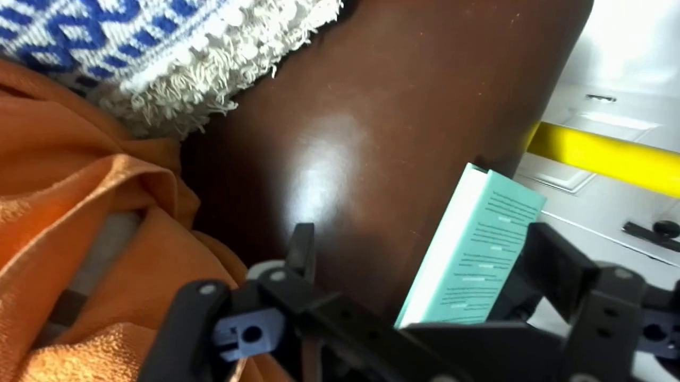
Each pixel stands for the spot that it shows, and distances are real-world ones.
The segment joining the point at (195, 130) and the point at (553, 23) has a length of 378 millimeters.
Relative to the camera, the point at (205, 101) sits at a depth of 393 millimeters.
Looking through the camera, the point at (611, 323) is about 88 millimeters away.
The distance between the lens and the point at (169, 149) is 418 millimeters.
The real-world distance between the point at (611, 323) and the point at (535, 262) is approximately 65 millimeters.
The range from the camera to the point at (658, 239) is 890 millimeters.
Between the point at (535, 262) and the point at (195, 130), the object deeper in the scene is the point at (195, 130).
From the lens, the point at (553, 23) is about 369 millimeters away.
